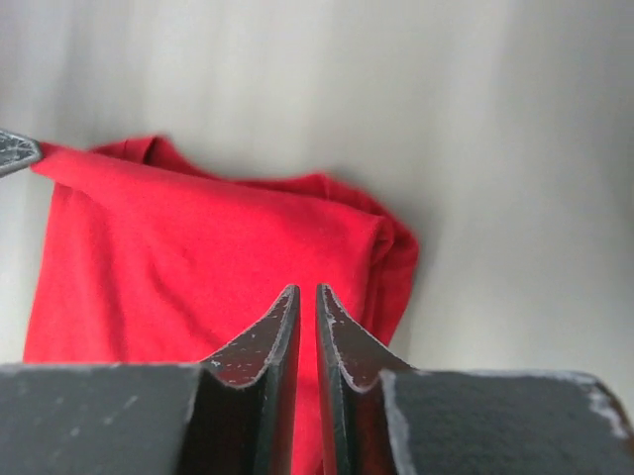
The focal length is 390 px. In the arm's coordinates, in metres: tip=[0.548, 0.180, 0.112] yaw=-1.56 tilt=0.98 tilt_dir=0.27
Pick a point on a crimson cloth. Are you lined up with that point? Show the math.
Crimson cloth: pixel (168, 254)
Where the gripper would land if lowered vertically: (346, 285)
Error right in the image ~ -0.115 m
Error up in the image ~ 0.017 m
Image right, in the arm's axes = (cos(yaw), sin(yaw)) = (cos(-1.56), sin(-1.56)) = (0.011, -1.000)
Image up, in the arm's axes = (-sin(yaw), cos(yaw)) = (1.000, 0.011)
Move = error right * image right + error up * image up = -0.115 * (0.011, -1.000) + 0.017 * (1.000, 0.011) = (0.016, 0.115) m
New position = tip + move = (0.548, 0.180) + (0.016, 0.115) = (0.564, 0.295) m
Length of the move = sqrt(0.016**2 + 0.115**2) = 0.116 m
Lined up (within 0.02 m)? 0.116 >= 0.02, so no
